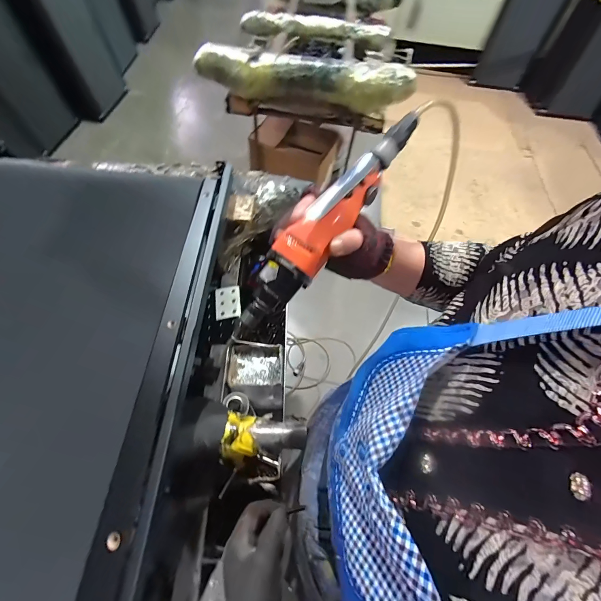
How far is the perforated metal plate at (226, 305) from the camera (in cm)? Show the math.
Edges: (227, 286), (227, 319)
True size ≈ 7.3 cm
Size in the image = 319 − 286 = 33 px
Focal length ≈ 310 px
Distance = focal length × true size ÷ size in the image = 310 × 7.3 ÷ 33 = 68.6 cm
